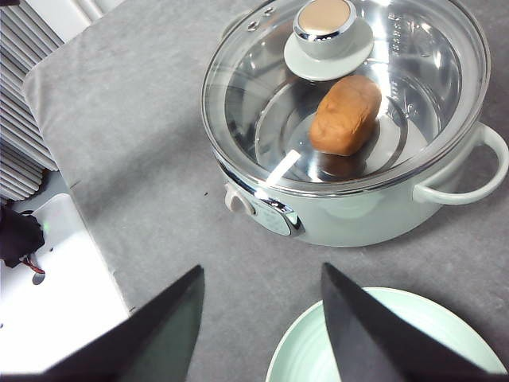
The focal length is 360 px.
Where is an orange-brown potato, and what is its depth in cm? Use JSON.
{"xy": [343, 123], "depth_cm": 33.5}
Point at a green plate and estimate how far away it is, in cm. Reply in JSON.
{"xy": [303, 358], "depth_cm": 33.5}
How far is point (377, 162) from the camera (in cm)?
38.1
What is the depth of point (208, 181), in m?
0.465
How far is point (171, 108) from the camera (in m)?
0.543
